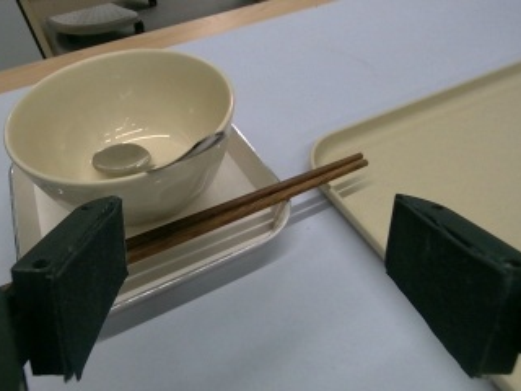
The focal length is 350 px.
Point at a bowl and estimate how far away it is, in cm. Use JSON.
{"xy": [147, 96], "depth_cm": 24.0}
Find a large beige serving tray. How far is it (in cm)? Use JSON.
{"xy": [464, 150], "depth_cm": 24.0}
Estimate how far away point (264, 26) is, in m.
0.390
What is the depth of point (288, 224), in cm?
21.3
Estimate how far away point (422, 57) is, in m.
0.328
